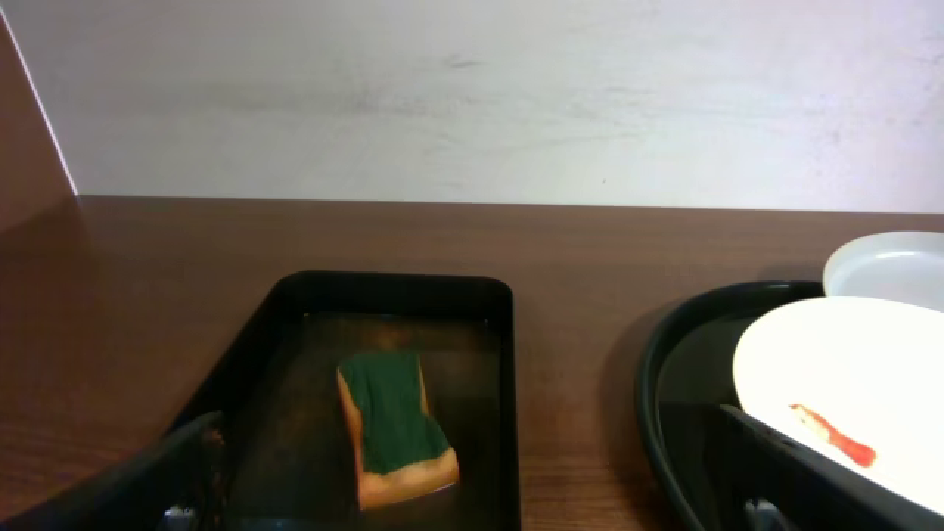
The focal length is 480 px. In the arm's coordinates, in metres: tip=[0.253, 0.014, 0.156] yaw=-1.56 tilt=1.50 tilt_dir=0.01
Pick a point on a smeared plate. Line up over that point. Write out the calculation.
Smeared plate: pixel (826, 368)
Spot straight below the gripper: below the image
Offset right in the image ≈ 0.257 m
Offset up in the image ≈ 0.196 m
Image right, in the arm's axes = (cos(yaw), sin(yaw)) = (cos(-1.56), sin(-1.56)) = (0.011, -1.000)
Image up, in the arm's axes = (-sin(yaw), cos(yaw)) = (1.000, 0.011)
Move = offset right · image right + offset up · image up = 0.257 · (0.011, -1.000) + 0.196 · (1.000, 0.011) = (0.199, -0.255) m
Goal = tip + move = (0.253, 0.014) + (0.199, -0.255) = (0.452, -0.241) m
Length of the move = √(0.199² + (-0.255)²) = 0.323 m
Lined up before moving (within 0.02 m)? 0.323 ≥ 0.02, so no
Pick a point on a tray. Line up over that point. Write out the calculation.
Tray: pixel (665, 413)
Spot straight below the gripper: below the image
Offset right in the image ≈ 0.130 m
Offset up in the image ≈ 0.161 m
Image right, in the arm's axes = (cos(yaw), sin(yaw)) = (cos(-1.56), sin(-1.56)) = (0.011, -1.000)
Image up, in the arm's axes = (-sin(yaw), cos(yaw)) = (1.000, 0.011)
Move = offset right · image right + offset up · image up = 0.130 · (0.011, -1.000) + 0.161 · (1.000, 0.011) = (0.162, -0.128) m
Goal = tip + move = (0.253, 0.014) + (0.162, -0.128) = (0.415, -0.114) m
Length of the move = √(0.162² + (-0.128)²) = 0.206 m
Lined up before moving (within 0.02 m)? 0.206 ≥ 0.02, so no
